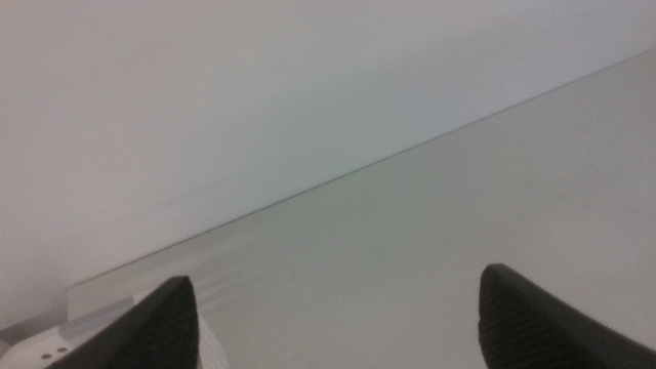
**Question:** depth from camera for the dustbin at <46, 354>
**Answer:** Around 43.9 centimetres.

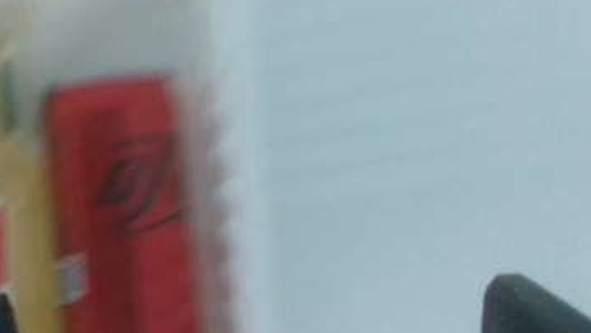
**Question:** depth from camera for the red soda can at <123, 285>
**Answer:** Around 26.3 centimetres.

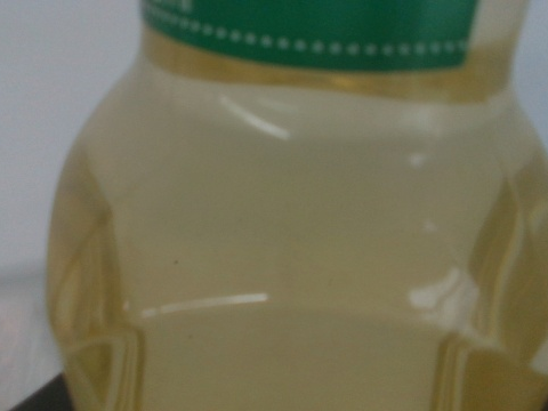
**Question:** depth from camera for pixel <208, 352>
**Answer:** Around 21.7 centimetres.

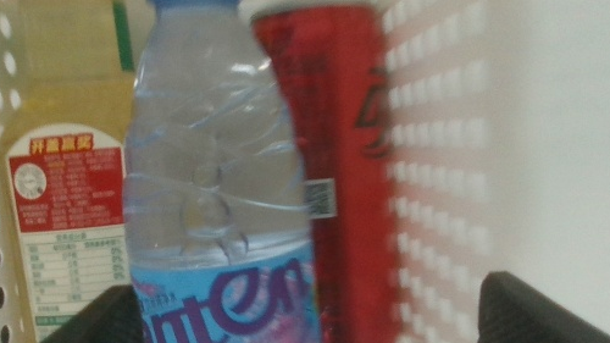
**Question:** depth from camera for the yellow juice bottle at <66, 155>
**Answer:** Around 22.9 centimetres.

